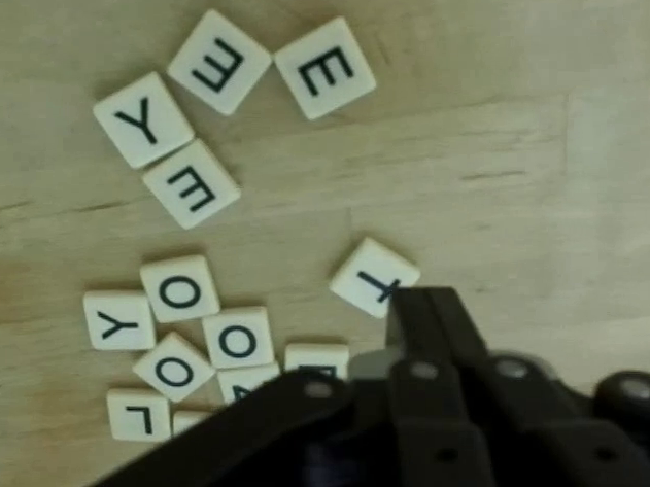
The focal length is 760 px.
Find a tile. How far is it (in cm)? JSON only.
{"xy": [325, 69], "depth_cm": 17.7}
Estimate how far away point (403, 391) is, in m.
0.12
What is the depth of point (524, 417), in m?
0.11
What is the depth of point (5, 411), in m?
0.24
